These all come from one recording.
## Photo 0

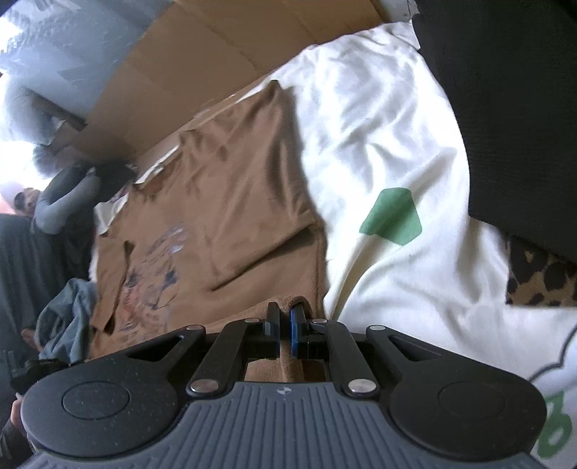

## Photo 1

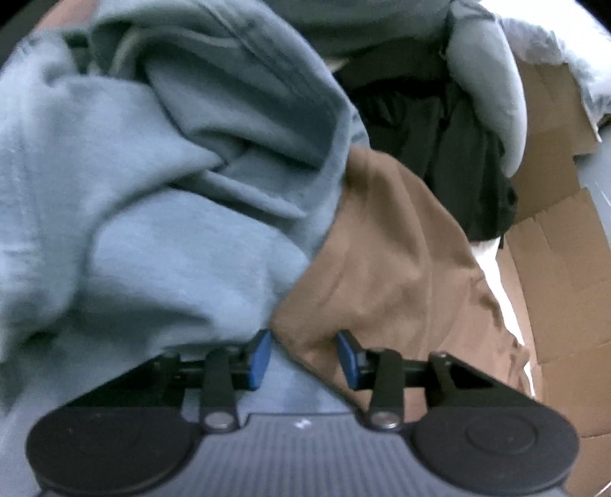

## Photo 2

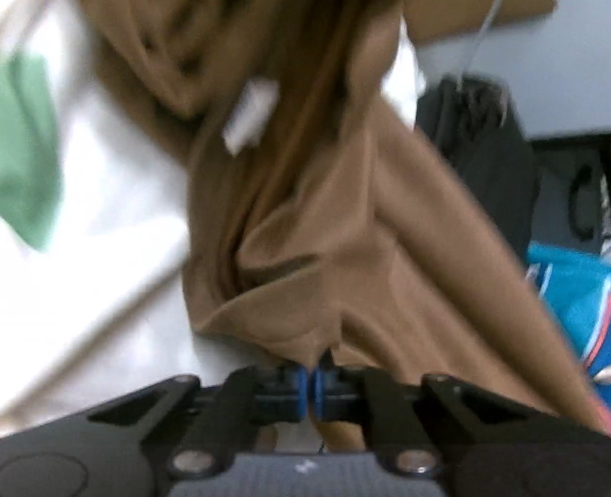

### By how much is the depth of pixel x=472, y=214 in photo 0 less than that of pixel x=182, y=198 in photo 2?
2.3 in

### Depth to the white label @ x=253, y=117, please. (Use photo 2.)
Approx. 6.3 in

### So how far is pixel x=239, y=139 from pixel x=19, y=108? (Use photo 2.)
Approx. 4.0 in

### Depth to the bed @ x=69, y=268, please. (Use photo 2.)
Approx. 5.4 in

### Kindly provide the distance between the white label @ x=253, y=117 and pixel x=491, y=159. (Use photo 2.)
Approx. 11.3 in

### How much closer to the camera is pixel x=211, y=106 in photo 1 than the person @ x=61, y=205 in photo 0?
17.1 in

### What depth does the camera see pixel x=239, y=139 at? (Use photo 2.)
Approx. 6.4 in

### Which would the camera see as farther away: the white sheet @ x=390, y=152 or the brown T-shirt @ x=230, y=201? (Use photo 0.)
The brown T-shirt

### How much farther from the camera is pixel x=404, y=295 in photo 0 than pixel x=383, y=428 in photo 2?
3.4 in

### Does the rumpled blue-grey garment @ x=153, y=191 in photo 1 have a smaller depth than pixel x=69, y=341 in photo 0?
Yes

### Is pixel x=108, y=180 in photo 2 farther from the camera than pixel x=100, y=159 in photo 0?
No

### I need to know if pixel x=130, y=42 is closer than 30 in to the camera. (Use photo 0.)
Yes

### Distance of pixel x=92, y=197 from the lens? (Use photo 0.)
Approx. 24.1 in

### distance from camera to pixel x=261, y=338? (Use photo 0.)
Approx. 3.6 in

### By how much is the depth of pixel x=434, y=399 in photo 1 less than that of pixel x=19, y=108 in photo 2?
1.7 in

